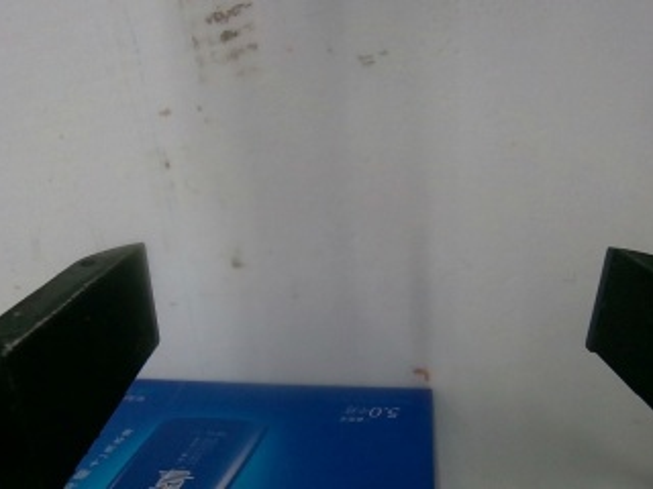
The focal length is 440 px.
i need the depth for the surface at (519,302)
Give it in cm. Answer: 24.9
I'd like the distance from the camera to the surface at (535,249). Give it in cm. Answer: 24.1
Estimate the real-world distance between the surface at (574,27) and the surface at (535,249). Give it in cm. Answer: 11.2
